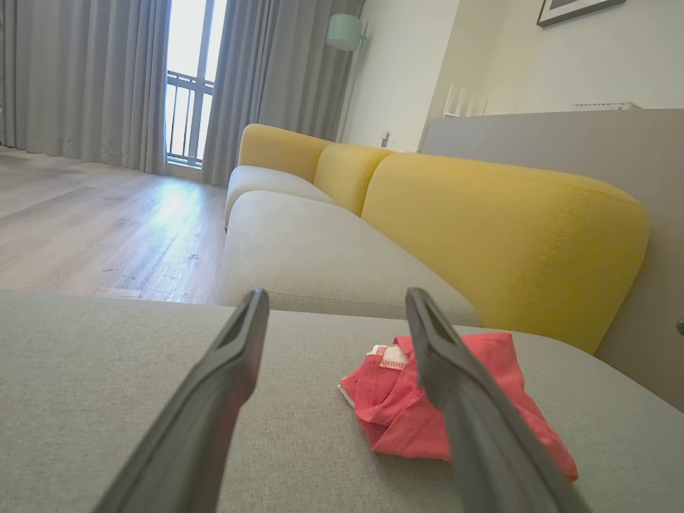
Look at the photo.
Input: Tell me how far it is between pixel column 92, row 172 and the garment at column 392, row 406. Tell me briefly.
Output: Estimated: 3342 mm.
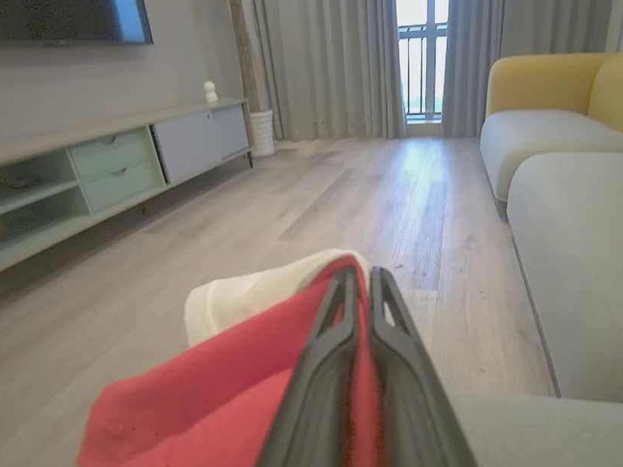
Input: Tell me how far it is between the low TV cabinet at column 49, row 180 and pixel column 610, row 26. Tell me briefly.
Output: Estimated: 3801 mm.
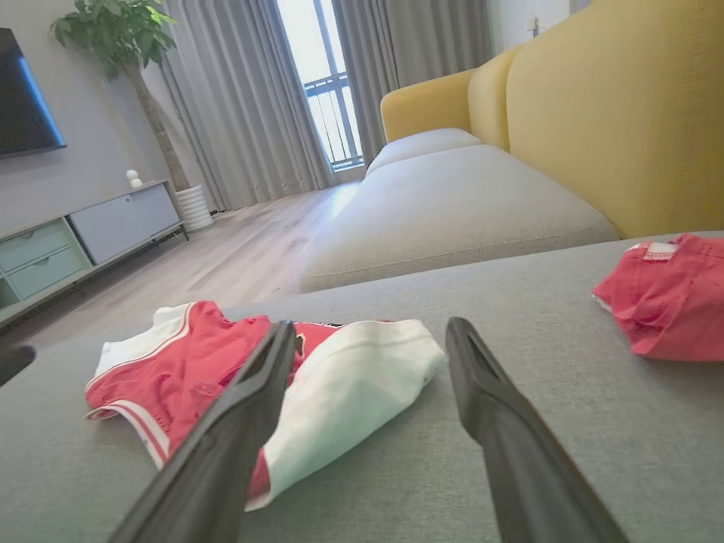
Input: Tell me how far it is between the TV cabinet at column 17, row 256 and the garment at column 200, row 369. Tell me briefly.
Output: Estimated: 2210 mm.
